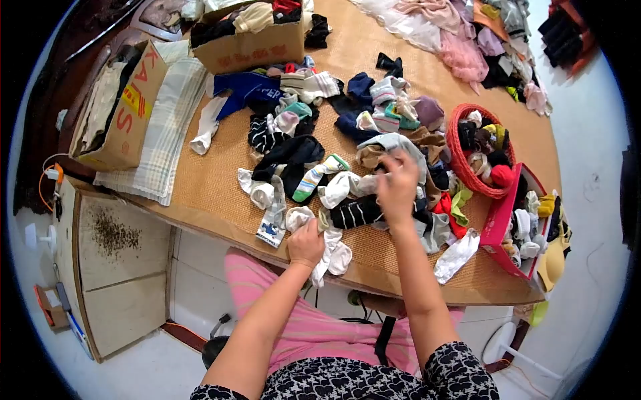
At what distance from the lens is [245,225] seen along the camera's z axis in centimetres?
48.6

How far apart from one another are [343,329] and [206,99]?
809mm

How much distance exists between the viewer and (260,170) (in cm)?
48.5

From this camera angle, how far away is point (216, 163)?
0.513 metres

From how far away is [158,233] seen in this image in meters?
0.753

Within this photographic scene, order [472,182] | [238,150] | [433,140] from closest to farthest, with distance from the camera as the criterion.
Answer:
[472,182], [433,140], [238,150]

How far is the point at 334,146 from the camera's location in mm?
529

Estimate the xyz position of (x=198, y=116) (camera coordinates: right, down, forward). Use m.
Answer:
(-0.407, -0.268, 0.552)

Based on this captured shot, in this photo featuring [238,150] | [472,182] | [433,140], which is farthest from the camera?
[238,150]

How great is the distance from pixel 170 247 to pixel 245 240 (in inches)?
31.43

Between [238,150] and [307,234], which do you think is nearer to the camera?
[307,234]

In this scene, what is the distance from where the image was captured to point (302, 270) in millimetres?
433

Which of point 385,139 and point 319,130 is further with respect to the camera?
point 319,130

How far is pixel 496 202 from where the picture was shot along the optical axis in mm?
490

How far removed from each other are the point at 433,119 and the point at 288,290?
575mm

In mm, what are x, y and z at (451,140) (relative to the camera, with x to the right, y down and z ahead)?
(333, -146, 437)

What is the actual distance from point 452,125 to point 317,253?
48.0 cm

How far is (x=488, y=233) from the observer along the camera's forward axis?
44.5 centimetres

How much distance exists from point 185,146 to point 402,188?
24.39 inches

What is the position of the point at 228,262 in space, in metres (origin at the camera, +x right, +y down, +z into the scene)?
(-0.253, 0.178, 0.501)

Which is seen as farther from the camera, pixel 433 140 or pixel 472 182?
pixel 433 140

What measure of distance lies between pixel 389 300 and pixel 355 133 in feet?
2.092

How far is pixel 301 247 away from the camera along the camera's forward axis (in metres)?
0.450
